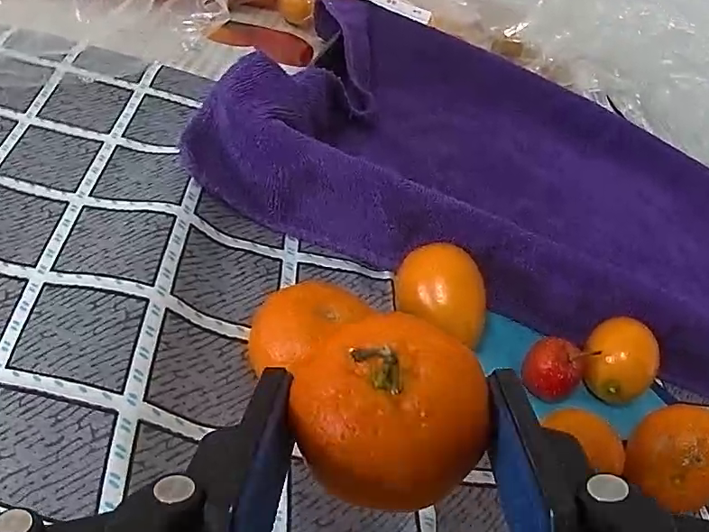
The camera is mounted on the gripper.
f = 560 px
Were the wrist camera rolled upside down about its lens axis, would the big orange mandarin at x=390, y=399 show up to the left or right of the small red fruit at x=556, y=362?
right

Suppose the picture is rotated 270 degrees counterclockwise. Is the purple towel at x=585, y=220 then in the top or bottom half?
bottom

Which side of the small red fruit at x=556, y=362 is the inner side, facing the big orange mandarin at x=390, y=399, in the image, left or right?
left

